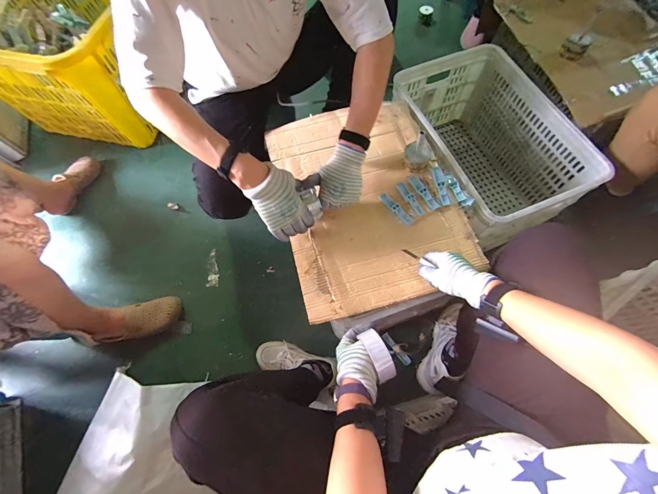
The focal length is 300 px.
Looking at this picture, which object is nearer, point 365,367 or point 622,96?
point 365,367

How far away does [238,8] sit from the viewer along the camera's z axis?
1.928 ft

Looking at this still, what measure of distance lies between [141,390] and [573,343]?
722 millimetres

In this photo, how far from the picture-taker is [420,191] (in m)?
0.692

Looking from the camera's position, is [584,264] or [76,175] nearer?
[584,264]

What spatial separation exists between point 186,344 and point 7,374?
1.616ft

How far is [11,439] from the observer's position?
740mm

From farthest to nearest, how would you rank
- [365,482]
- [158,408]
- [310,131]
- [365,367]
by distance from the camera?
1. [310,131]
2. [158,408]
3. [365,367]
4. [365,482]

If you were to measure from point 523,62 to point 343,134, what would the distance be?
0.916 m

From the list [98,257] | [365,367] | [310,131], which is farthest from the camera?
[98,257]

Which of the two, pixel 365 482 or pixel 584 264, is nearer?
pixel 365 482

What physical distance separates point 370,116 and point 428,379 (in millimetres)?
649

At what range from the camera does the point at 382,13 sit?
572mm

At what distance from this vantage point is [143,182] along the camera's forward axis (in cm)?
108.9

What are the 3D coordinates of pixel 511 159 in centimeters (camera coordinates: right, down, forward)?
(63.4, -30.3, 104.4)

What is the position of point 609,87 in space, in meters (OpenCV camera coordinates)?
(0.950, -0.542, 1.021)

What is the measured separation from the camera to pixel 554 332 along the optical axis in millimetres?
415

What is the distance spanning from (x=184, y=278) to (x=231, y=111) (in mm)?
511

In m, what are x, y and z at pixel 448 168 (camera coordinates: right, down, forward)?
(0.300, -0.198, 0.758)

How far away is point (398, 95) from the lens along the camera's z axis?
2.870ft

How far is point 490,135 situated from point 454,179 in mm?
545

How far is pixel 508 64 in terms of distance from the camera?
0.932 metres

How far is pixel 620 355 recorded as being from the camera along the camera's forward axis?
34.7cm
